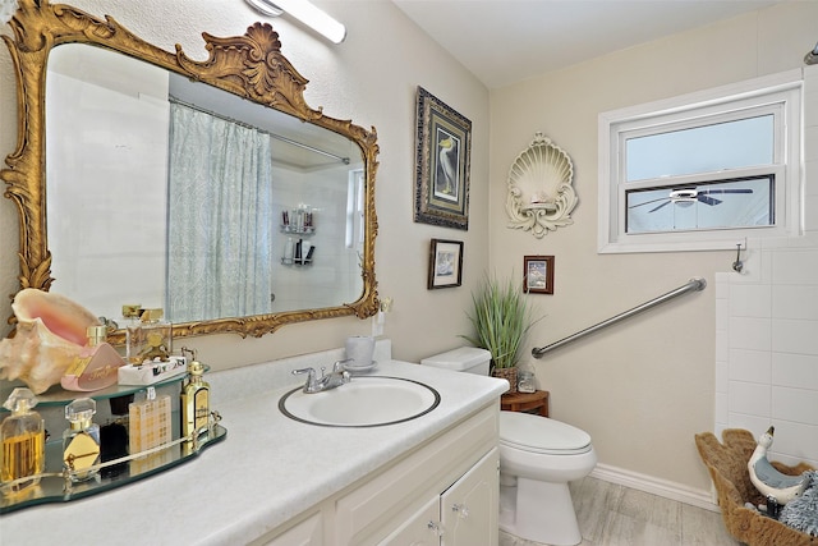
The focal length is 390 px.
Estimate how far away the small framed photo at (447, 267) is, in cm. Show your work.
Opposite edges: (444, 239), (444, 288)
Real size ~ 25.4 cm
Apparent size = 288 - 239 = 49 px
Depth = focal length * real size / apparent size = 390 * 25.4 / 49 = 202.2 cm
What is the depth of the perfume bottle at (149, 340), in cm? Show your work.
Opposite edges: (139, 309), (139, 365)
Real size ~ 11.9 cm
Apparent size = 365 - 309 = 56 px
Depth = focal length * real size / apparent size = 390 * 11.9 / 56 = 82.9 cm
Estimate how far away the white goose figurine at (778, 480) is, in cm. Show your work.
Opposite edges: (757, 442), (794, 498)
Real size ~ 27.6 cm
Apparent size = sqrt((794 - 757)**2 + (498 - 442)**2) = 67 px
Depth = focal length * real size / apparent size = 390 * 27.6 / 67 = 160.7 cm
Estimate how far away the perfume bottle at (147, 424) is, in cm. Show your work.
Opposite edges: (149, 386), (150, 449)
Real size ~ 11.6 cm
Apparent size = sqrt((150 - 149)**2 + (449 - 386)**2) = 63 px
Depth = focal length * real size / apparent size = 390 * 11.6 / 63 = 71.8 cm
